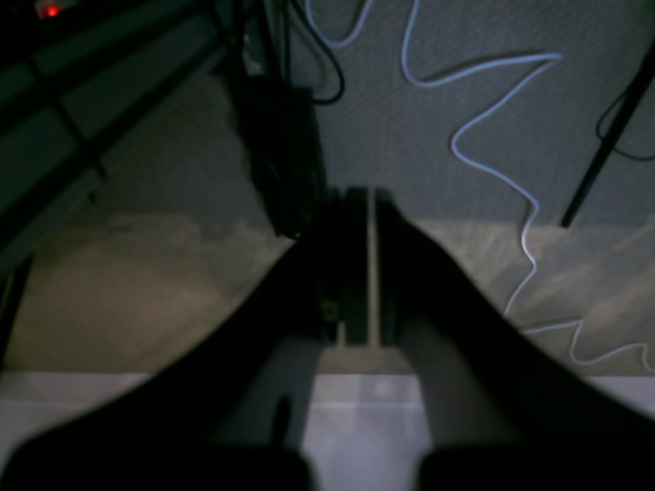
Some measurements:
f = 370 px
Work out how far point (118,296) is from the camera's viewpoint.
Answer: Roughly 36.3 in from the viewpoint.
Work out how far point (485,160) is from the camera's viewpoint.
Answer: Roughly 24.7 in from the viewpoint.
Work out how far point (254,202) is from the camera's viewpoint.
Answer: Roughly 28.0 in from the viewpoint.
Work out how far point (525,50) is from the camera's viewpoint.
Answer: Roughly 20.0 in from the viewpoint.
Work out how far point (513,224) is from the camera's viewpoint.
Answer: Roughly 28.0 in from the viewpoint.
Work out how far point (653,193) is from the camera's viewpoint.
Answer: Roughly 25.4 in from the viewpoint.
